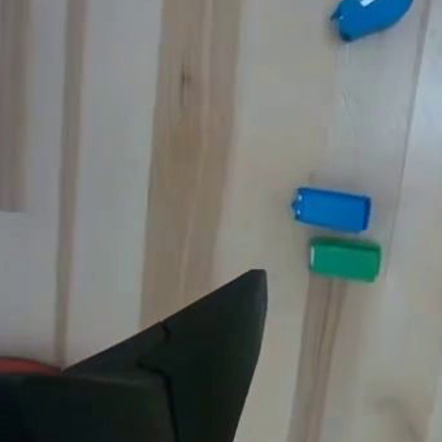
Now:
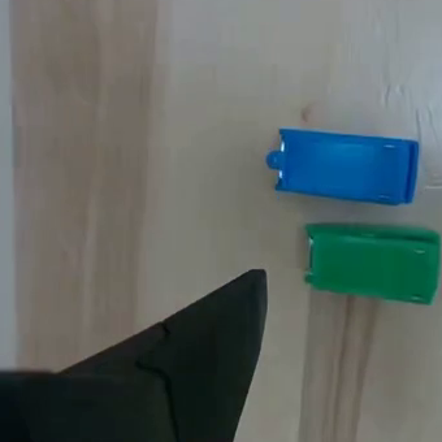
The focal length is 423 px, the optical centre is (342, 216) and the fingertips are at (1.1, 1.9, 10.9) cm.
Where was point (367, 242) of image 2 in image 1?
[343, 250]
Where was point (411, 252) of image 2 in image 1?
[365, 256]
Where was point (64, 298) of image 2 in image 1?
[168, 278]
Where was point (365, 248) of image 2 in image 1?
[342, 254]
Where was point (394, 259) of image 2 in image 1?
[356, 259]
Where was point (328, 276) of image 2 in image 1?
[321, 267]
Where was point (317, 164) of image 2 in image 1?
[318, 209]
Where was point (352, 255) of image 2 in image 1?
[335, 256]
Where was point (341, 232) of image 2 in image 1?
[329, 243]
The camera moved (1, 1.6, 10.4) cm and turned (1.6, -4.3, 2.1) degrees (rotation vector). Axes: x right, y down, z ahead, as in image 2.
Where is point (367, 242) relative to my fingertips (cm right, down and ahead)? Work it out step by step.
In image 1: (343, 250)
Lens distortion: small
With the camera's turn undone = (343, 250) rotated by (-1.6, 4.3, -2.1) degrees = (376, 261)
Shift in y = 261 - 242 = 19 px
Pixels from centre = 261 - 216 = 45 px
Depth = (focal length * move down - pixels from centre * move ahead) / shift = (423 * 1.6 - 45 * 10.4) / 19 = (676.8 - 468) / 19 = 208.8 / 19 = 11.0 cm
Right of the camera = (x - centre x) * depth / focal length = (367 - 342) * 11.0 / 423 = 0.7 cm
Down from the camera = (y - centre y) * depth / focal length = (242 - 216) * 11.0 / 423 = 0.7 cm
From the fingertips = (right, down, depth) - fingertips = (0.7, 0.7, 11.0) - (1.1, 1.9, 10.9) = (-0.4, -1.2, 0.1) cm
Between the fingers? maybe
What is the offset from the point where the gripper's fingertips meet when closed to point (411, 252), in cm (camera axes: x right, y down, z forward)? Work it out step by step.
In image 1: (365, 256)
Lens distortion: small, but the parallax is too slight for a reliable depth
Depth by eye ~ 11.0 cm
Right of the camera = (x - centre x) * depth / focal length = (411 - 342) * 11.0 / 423 = 1.8 cm
Down from the camera = (y - centre y) * depth / focal length = (252 - 216) * 11.0 / 423 = 0.9 cm
From the fingertips = (right, down, depth) - fingertips = (1.8, 0.9, 11.0) - (1.1, 1.9, 10.9) = (0.7, -1.0, 0.1) cm
Between the fingers? yes
